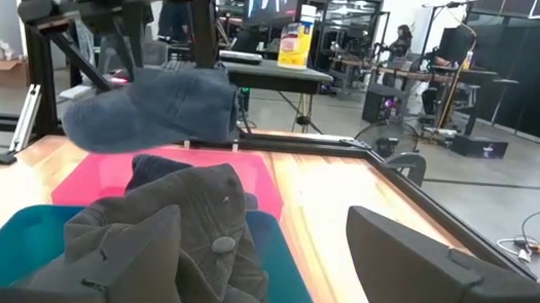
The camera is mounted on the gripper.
Query: how much up/down does the arm need to go, in the gripper frame, to face the blue bin at (27, 243) straight on
Give it in cm. Reply in plain English.
Result: 13.0 cm down.
Query: Lateral shift needed to align the end effector with the blue bin at (27, 243)? Give it in cm. Reply in plain English.
Result: About 21.5 cm to the left, I think.
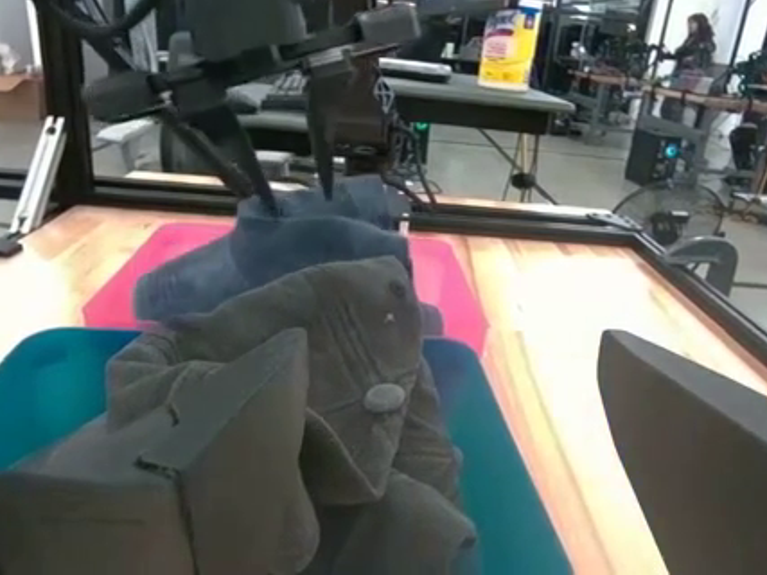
Query: how much up/down does the arm need to go, in the gripper frame, to face the blue bin at (40, 396) straight on
Give it in cm. Reply in plain English.
Result: 13.0 cm down.
Query: Lateral shift needed to align the end effector with the blue bin at (40, 396)? Give it in cm. Reply in plain English.
Result: About 21.5 cm to the left, I think.
